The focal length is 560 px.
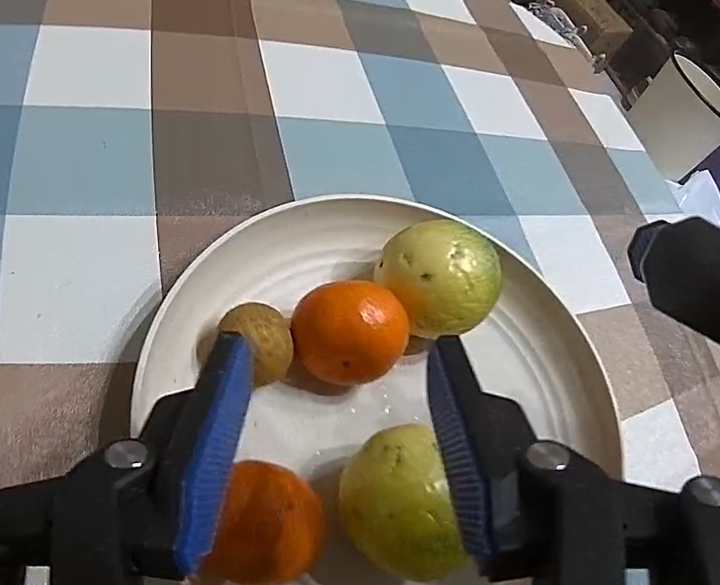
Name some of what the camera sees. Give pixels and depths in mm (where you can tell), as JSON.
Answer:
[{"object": "orange", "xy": [350, 331], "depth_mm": 187}, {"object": "small brown fruit", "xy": [258, 342]}, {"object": "white plate", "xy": [538, 344], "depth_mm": 254}]

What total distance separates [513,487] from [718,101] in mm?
1385

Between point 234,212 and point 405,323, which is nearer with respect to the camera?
point 405,323

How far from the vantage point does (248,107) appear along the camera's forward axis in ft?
0.896

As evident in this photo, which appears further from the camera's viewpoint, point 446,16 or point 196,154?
point 446,16

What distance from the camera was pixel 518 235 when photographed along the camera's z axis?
0.302 metres

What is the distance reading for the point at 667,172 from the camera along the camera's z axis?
46.51 inches

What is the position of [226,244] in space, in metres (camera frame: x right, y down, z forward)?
(-0.048, -0.017, 0.198)

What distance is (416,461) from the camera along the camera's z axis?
0.529 feet

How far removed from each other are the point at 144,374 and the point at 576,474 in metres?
0.133

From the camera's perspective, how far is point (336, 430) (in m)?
0.207

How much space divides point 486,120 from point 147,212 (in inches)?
8.94

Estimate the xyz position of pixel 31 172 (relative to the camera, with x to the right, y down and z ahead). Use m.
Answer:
(-0.142, -0.047, 0.208)

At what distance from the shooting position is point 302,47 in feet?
1.034

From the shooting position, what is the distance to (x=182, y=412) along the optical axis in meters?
0.089

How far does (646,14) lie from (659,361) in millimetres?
1421

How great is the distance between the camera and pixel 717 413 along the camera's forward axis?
0.299 meters

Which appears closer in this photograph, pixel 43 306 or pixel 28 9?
pixel 43 306
